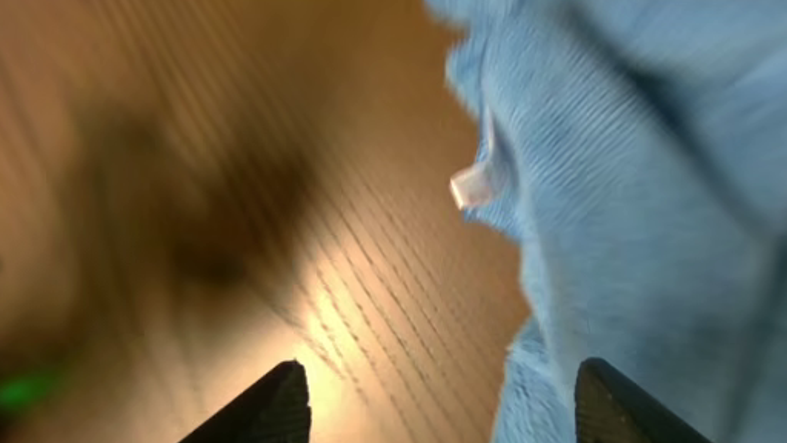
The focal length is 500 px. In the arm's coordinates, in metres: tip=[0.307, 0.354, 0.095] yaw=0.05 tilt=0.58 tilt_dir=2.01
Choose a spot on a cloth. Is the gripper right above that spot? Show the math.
Cloth: pixel (697, 85)
Where the gripper would land: (501, 329)
Offset right in the picture ≈ 0.073 m
Offset up in the picture ≈ 0.090 m
Picture right, in the arm's axes = (cos(yaw), sin(yaw)) = (cos(0.05), sin(0.05)) = (0.999, 0.050)
Picture up, in the arm's axes = (-sin(yaw), cos(yaw)) = (-0.050, 0.999)
Move = offset right * picture right + offset up * picture up = 0.073 * (0.999, 0.050) + 0.090 * (-0.050, 0.999) = (0.068, 0.094) m
Goal = tip + move = (0.307, 0.354) + (0.068, 0.094) = (0.375, 0.448) m
Length of the move = sqrt(0.068^2 + 0.094^2) = 0.116 m
Lined up (within 0.02 m)? 0.116 >= 0.02, so no
